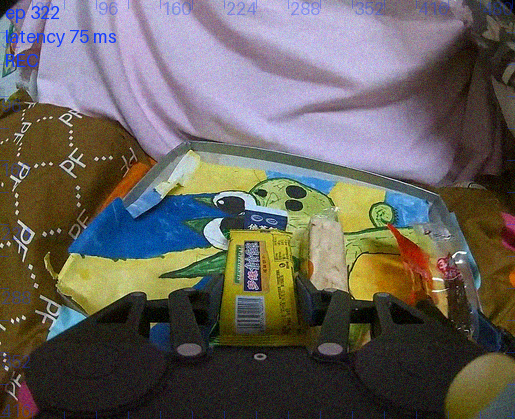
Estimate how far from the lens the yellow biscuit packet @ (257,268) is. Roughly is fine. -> 15 centimeters
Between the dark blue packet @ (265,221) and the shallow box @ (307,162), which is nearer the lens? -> the dark blue packet
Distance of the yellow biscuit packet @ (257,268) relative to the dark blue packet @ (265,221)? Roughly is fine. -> 10 centimeters
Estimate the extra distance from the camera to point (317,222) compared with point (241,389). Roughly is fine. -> 15 centimeters
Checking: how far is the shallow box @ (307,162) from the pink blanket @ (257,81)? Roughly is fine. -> 13 centimeters
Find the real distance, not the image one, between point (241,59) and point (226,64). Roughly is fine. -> 2 centimeters
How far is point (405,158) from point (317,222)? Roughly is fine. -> 20 centimeters
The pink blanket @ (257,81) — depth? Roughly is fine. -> 28 centimeters
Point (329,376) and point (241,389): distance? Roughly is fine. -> 2 centimeters
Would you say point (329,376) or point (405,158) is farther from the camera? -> point (405,158)
